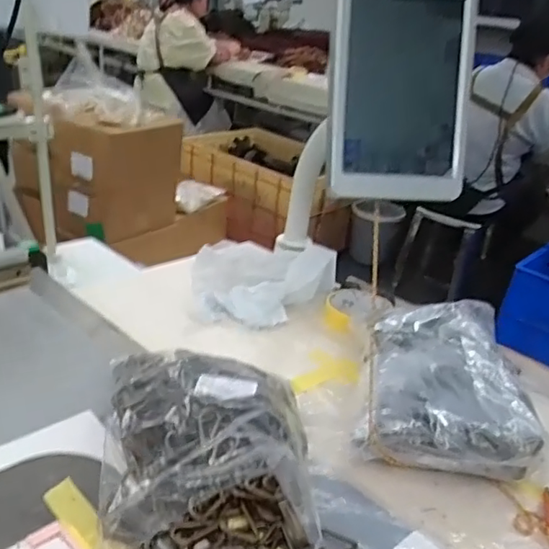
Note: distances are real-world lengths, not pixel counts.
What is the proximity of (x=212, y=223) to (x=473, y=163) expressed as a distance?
102.6 centimetres

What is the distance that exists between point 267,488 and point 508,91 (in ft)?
7.285

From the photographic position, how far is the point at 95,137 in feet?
6.073

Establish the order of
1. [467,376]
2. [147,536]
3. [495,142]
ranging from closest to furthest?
[147,536]
[467,376]
[495,142]

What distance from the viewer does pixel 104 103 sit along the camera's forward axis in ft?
6.360

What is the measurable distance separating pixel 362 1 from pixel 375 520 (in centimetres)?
44.5

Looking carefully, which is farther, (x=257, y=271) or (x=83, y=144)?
(x=83, y=144)

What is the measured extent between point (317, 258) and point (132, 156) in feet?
4.426

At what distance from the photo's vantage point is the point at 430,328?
0.573 meters

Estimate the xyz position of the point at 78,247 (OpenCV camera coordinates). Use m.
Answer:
(-0.375, -0.051, 1.085)

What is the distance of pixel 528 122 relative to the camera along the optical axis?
7.661 ft

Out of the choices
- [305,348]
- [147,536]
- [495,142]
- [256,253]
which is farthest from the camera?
[495,142]

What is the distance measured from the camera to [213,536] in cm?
39.3

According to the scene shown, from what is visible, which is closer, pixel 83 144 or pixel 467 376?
pixel 467 376

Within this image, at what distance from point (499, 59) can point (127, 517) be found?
96.36 inches

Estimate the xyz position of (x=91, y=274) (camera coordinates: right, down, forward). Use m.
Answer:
(-0.340, 0.000, 1.053)

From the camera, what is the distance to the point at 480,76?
249.1 centimetres

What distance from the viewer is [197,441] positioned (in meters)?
0.449

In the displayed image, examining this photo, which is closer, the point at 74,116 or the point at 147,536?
the point at 147,536

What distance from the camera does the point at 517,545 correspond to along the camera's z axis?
45.5 centimetres

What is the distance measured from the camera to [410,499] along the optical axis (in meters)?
0.478

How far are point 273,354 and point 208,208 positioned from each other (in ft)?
5.661

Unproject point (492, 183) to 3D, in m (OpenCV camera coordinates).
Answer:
(0.854, -0.351, 2.389)
